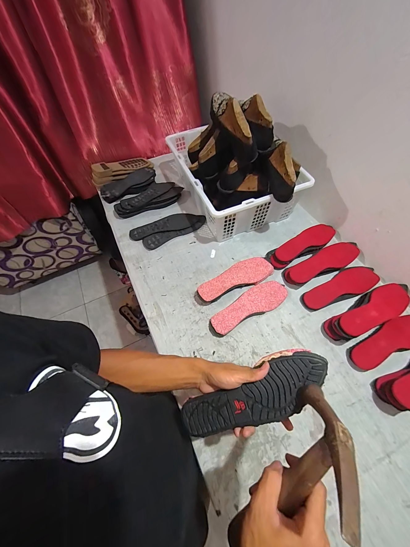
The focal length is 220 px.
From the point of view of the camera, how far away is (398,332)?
0.553 m

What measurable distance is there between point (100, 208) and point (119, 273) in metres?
0.434

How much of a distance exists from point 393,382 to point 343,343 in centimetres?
12.1

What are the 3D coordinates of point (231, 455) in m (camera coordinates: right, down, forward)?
(0.057, 0.388, 0.471)

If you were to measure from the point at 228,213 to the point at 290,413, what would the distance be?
1.639 ft

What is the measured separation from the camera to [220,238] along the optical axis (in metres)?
0.769

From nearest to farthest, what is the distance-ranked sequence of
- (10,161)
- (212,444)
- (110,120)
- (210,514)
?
(212,444) < (210,514) < (110,120) < (10,161)

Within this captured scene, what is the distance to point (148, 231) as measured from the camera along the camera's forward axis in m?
0.785

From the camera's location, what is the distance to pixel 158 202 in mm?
853

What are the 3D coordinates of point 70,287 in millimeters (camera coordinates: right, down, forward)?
(-927, 95, 1519)

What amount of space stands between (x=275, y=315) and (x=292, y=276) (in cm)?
12.5

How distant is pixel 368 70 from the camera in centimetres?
49.0

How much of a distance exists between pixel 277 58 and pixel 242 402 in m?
1.476

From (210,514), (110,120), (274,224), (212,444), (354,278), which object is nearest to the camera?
(212,444)

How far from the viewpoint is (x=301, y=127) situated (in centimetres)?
68.3

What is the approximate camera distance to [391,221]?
57.6 cm

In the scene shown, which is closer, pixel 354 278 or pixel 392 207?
pixel 392 207

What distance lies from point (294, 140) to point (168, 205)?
0.486m

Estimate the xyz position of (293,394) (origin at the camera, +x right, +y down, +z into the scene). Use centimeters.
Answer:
(13.6, 18.5, 33.7)

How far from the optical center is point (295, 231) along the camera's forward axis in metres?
0.780

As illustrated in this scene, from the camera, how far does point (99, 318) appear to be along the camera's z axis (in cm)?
139.5

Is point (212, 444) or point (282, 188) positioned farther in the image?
point (282, 188)

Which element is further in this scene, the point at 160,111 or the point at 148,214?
the point at 160,111
